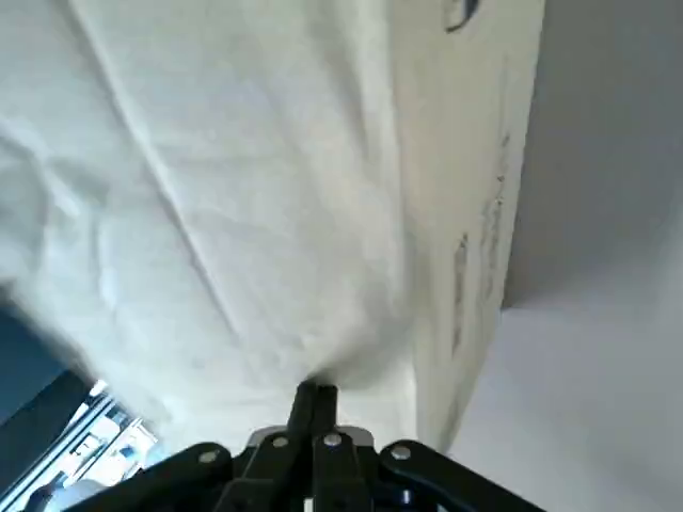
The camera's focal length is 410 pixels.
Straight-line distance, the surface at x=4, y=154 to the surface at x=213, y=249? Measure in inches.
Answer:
3.3
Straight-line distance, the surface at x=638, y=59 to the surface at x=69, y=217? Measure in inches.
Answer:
11.2
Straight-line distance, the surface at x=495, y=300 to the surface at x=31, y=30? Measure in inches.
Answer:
12.6
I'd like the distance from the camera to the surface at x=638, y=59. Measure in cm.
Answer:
22.0
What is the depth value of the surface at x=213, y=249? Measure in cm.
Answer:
14.0
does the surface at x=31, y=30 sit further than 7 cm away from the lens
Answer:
Yes.
